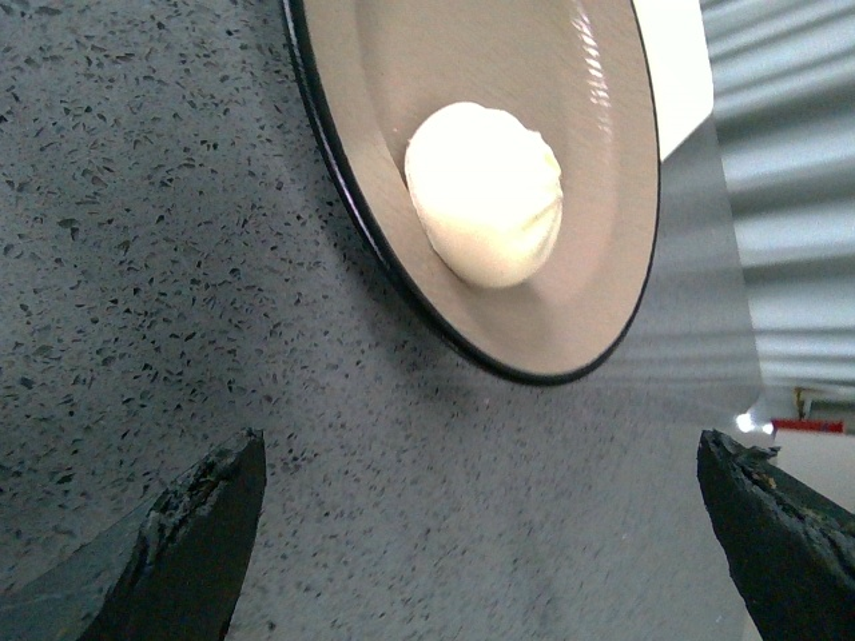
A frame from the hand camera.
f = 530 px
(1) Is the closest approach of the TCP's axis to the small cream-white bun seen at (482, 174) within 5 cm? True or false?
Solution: true
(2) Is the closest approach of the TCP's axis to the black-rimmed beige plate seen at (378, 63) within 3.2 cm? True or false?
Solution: false
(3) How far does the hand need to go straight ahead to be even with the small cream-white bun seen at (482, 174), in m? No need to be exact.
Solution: approx. 0.07 m
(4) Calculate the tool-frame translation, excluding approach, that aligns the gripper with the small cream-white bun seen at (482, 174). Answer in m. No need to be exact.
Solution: right 0.01 m and up 0.03 m
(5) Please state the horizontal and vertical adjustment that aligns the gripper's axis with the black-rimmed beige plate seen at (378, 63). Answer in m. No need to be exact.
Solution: left 0.03 m and up 0.06 m
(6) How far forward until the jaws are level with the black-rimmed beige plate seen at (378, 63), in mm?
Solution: approx. 125 mm
